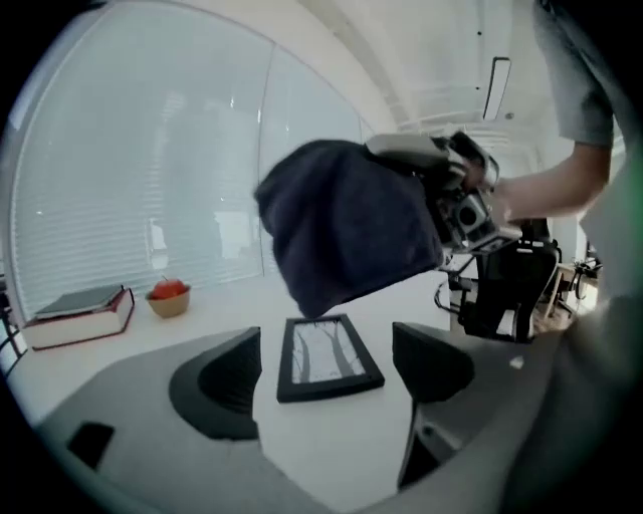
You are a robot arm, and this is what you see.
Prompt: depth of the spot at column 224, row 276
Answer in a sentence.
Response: The distance from the camera to the spot at column 224, row 276 is 52.4 centimetres.

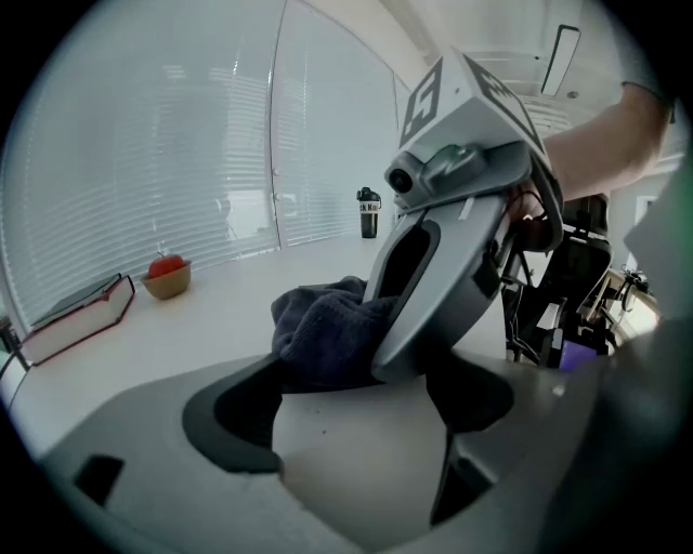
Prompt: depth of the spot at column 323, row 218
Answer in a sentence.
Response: The distance from the camera to the spot at column 323, row 218 is 71.3 centimetres.

